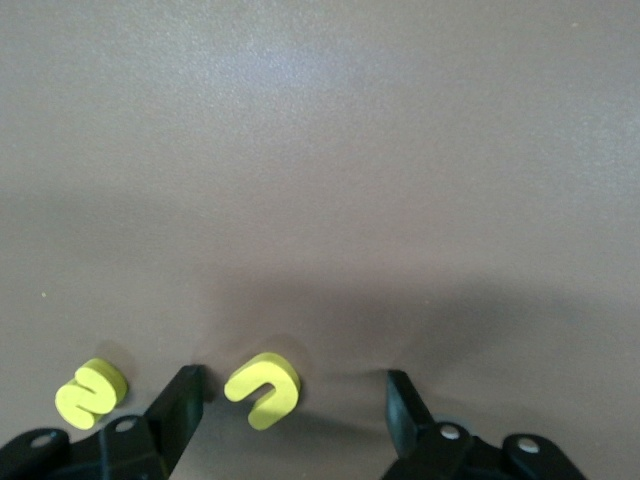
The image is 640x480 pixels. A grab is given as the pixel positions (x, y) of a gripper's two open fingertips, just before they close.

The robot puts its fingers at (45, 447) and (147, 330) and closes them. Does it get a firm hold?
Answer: Yes

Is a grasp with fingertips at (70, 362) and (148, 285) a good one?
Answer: No

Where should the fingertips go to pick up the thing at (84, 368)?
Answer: [[57, 425], [134, 354]]

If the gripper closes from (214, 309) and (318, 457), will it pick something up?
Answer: Yes

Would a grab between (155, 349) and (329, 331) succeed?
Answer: No

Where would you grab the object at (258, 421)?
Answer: [[221, 415], [315, 350]]

